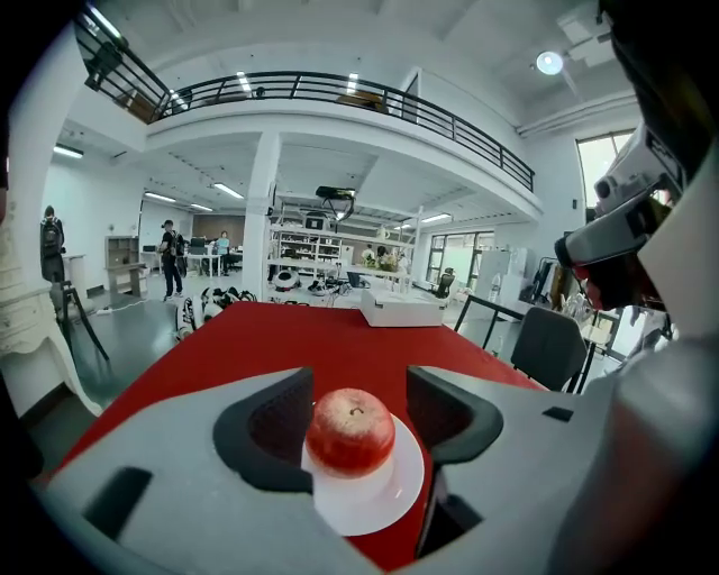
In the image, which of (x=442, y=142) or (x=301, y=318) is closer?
(x=301, y=318)

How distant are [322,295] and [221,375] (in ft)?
6.343

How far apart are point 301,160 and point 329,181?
0.991 meters

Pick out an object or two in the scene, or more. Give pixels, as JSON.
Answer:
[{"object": "plate", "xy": [375, 507]}, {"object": "apple", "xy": [352, 430]}]

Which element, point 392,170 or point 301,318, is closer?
point 301,318

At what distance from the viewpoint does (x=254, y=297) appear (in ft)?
6.124

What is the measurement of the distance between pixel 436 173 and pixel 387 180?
1335 mm

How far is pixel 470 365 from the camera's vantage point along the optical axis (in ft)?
1.037

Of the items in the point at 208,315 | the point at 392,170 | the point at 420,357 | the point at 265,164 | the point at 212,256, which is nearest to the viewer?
the point at 420,357

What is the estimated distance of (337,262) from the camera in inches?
84.39

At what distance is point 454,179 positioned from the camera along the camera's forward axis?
2232 millimetres

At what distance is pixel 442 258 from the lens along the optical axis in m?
5.466

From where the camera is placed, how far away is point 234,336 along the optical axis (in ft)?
1.041

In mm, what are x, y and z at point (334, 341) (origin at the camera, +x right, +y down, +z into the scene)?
(-58, 131, 376)

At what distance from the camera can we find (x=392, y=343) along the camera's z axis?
39.9 cm

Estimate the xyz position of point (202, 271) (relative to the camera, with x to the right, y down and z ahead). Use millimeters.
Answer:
(-5324, -468, 4553)

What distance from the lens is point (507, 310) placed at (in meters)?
0.986

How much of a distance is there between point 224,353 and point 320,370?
0.621 feet
